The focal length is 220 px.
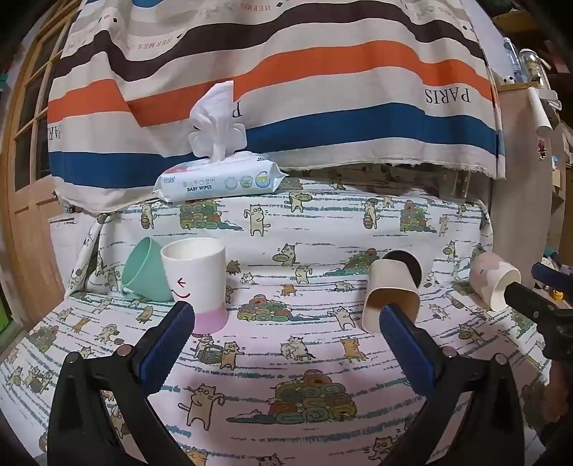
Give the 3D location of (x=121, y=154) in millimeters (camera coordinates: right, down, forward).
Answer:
(-288, -149, 289)

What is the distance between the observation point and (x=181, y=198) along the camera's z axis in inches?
12.72

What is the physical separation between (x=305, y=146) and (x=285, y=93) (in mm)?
111

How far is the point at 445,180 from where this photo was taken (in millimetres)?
392

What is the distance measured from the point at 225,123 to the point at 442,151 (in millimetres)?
442

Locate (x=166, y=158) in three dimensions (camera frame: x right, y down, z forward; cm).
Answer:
(-24.0, -16.4, 37.9)

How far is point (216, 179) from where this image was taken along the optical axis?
31.8 centimetres

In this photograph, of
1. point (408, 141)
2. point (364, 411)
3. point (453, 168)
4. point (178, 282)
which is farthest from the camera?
point (453, 168)

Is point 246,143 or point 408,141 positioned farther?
point 246,143

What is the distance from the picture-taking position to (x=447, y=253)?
414 millimetres

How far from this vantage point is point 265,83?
1.096 feet

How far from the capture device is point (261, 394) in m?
0.164

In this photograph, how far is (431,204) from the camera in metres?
0.378

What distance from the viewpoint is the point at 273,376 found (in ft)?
0.615

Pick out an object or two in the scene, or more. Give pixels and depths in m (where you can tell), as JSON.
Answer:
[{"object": "wooden door", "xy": [25, 179]}, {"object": "cat-print tablecloth", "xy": [287, 358], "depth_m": 0.211}, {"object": "mint green cup", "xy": [145, 271], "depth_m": 0.266}, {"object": "striped cloth", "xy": [287, 90], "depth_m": 0.338}]

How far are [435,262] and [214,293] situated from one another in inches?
18.15

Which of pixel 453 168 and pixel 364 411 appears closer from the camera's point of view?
pixel 364 411

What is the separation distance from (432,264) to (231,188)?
380 mm
